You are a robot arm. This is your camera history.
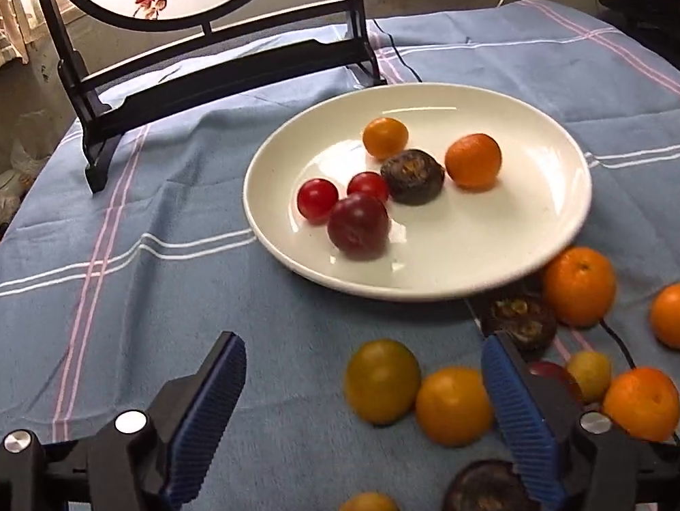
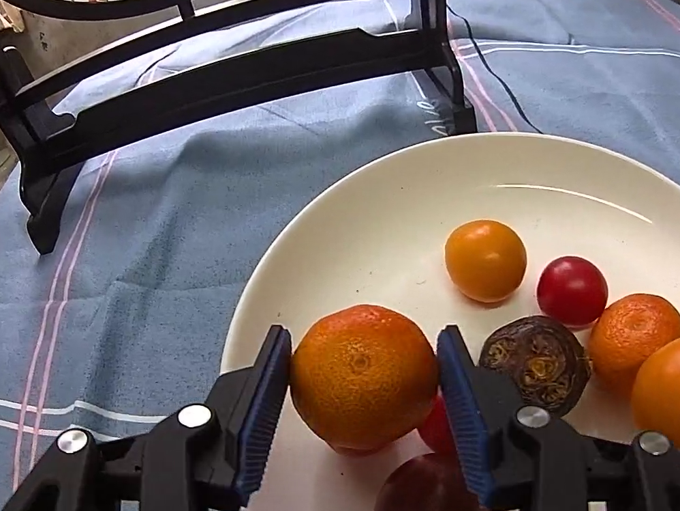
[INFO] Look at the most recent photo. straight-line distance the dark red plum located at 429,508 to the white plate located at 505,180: 17.3 cm
